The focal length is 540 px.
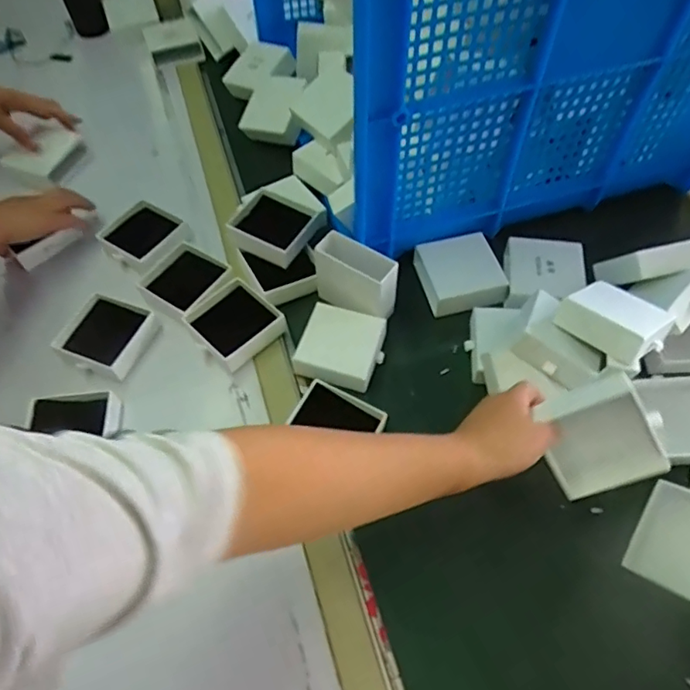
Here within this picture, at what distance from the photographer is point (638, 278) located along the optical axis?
632 mm

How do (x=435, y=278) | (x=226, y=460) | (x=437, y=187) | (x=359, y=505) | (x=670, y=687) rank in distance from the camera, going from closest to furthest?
1. (x=226, y=460)
2. (x=359, y=505)
3. (x=670, y=687)
4. (x=437, y=187)
5. (x=435, y=278)

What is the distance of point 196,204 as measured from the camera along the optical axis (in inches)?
42.59

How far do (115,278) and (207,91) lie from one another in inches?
22.28

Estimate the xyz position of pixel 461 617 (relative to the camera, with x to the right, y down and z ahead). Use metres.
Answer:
(0.115, 0.269, 0.528)

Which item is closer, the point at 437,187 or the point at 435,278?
the point at 437,187

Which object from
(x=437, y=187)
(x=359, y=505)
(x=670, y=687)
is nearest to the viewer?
(x=359, y=505)

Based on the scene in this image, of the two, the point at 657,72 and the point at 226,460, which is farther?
the point at 657,72

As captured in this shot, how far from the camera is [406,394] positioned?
63.2 cm

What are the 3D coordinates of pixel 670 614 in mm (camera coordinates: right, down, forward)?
(298, 247, 490)

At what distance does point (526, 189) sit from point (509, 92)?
160mm

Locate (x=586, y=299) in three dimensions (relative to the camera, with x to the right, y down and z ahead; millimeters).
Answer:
(256, -48, 567)

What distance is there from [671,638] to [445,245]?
1.621ft

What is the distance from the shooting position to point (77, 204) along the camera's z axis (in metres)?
0.72

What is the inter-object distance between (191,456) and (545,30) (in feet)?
1.67

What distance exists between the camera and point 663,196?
77.5cm

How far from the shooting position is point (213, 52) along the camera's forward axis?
1.15 metres

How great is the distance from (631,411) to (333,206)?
1.392 ft

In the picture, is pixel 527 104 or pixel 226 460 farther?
pixel 527 104

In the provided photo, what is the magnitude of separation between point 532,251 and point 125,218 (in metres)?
0.57

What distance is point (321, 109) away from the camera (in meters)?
0.97

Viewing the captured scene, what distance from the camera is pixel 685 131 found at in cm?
70.0

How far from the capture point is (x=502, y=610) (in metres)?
0.53
